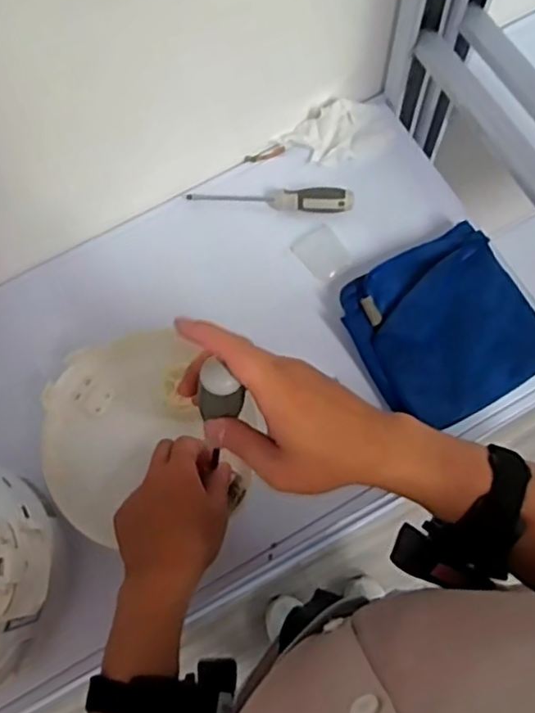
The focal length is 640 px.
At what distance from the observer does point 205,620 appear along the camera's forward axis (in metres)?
1.519

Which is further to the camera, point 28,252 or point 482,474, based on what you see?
point 28,252

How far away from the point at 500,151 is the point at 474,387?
0.793 ft

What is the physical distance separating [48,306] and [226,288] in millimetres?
199

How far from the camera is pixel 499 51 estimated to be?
0.669m

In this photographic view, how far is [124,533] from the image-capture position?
1.754ft

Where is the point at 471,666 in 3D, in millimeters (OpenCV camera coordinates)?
(105, 160, 327)

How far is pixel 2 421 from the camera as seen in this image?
66.5 centimetres

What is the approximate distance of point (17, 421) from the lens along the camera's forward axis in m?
0.667

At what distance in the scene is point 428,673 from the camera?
1.107 ft

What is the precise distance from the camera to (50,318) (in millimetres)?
710

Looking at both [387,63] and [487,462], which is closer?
[487,462]

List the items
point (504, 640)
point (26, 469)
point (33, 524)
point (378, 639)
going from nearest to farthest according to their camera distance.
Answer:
point (504, 640), point (378, 639), point (33, 524), point (26, 469)

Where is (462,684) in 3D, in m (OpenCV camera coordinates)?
(0.097, 0.163, 0.315)

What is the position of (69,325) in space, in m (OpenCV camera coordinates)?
(-0.219, -0.034, 0.708)

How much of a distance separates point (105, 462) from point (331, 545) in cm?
106.6

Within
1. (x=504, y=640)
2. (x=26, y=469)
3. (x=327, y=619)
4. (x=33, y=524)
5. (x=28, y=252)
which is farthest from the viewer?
(x=28, y=252)

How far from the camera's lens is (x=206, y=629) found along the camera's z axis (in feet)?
4.921

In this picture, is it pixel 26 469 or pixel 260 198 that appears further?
pixel 260 198

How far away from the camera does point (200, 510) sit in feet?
1.705

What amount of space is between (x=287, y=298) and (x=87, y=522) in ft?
1.014

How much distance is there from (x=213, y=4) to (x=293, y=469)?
46.7 cm

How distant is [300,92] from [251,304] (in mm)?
247
